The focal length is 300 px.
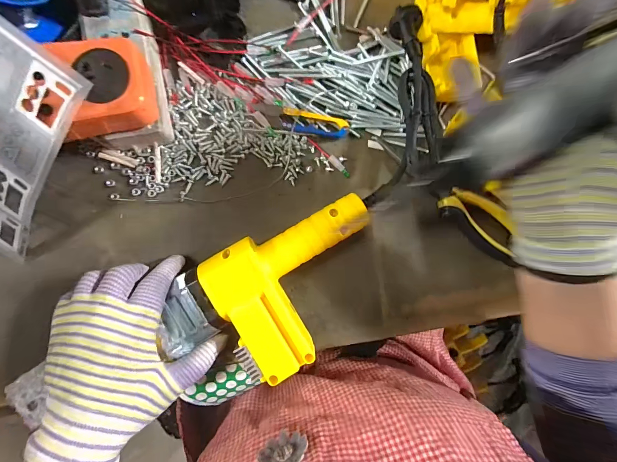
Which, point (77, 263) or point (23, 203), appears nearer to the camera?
point (23, 203)

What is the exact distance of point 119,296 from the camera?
230mm

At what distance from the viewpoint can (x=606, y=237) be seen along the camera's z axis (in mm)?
187

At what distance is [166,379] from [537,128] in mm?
303

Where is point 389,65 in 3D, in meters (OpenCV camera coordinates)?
(0.086, -0.176, 0.321)

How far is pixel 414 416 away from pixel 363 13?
0.387 metres

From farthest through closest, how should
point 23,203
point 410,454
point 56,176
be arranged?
point 56,176, point 23,203, point 410,454

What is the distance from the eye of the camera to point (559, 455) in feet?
0.883

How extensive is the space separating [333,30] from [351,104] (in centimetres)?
8.3

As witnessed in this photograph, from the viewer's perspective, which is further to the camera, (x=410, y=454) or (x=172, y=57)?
(x=172, y=57)

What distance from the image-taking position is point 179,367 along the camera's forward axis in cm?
24.8

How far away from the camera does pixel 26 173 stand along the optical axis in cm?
22.4

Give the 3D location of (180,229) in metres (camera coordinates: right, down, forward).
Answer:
(-0.125, -0.002, 0.296)

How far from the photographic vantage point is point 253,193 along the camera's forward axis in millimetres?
306

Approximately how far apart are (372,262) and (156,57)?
28.6cm

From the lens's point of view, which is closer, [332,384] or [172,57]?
[332,384]

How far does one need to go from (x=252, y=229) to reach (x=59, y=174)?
18.4 centimetres

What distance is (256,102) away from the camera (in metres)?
0.303

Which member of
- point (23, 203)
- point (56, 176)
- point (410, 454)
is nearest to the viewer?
point (410, 454)

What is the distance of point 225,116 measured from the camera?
301mm

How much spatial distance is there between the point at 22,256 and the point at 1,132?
0.361 feet

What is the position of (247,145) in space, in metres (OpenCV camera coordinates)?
(-0.060, -0.084, 0.299)

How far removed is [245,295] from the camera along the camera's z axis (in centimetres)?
24.6
